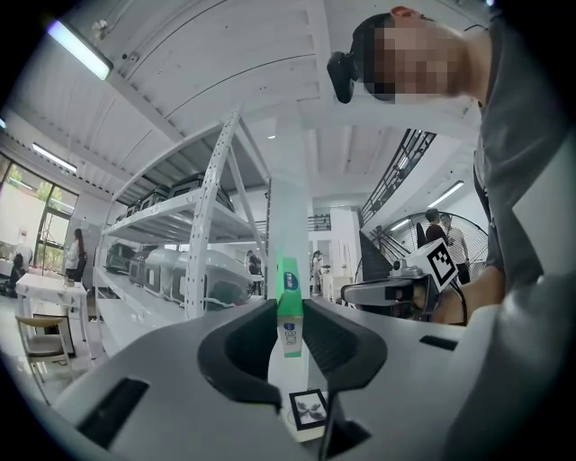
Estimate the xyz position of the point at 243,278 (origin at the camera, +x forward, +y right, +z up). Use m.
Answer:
(0.602, -0.208, -0.217)

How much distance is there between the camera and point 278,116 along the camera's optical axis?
1.085m

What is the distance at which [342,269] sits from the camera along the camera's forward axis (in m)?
2.865

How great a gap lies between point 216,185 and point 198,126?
182.7cm

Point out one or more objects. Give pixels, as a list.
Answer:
- package (288, 302)

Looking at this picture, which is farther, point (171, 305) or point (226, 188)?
point (226, 188)

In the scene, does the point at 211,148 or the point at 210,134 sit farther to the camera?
the point at 211,148

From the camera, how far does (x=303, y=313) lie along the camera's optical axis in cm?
10.0

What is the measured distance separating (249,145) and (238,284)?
2.488ft

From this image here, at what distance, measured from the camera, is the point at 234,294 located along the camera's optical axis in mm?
509

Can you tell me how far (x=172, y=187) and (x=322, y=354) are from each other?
90.4 cm

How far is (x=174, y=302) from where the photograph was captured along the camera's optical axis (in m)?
0.463

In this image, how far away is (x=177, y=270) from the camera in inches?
19.48

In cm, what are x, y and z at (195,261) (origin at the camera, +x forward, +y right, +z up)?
(32.2, -24.8, -7.9)

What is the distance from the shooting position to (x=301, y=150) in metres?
0.903

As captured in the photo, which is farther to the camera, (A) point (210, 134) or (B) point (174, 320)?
(A) point (210, 134)

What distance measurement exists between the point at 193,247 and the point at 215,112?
1820 mm

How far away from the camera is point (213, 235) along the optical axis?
0.945 meters
